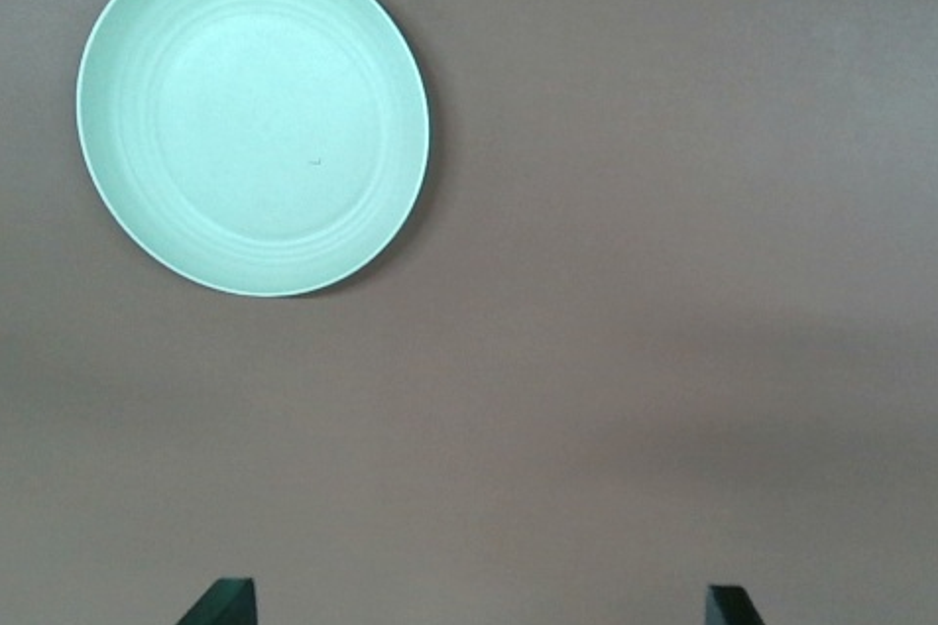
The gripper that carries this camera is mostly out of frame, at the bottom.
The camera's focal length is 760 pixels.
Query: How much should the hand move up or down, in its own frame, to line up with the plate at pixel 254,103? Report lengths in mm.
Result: Up: 165 mm
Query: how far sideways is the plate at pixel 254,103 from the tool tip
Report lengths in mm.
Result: Left: 176 mm
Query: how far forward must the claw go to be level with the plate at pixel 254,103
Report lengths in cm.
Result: Approx. 37.0 cm
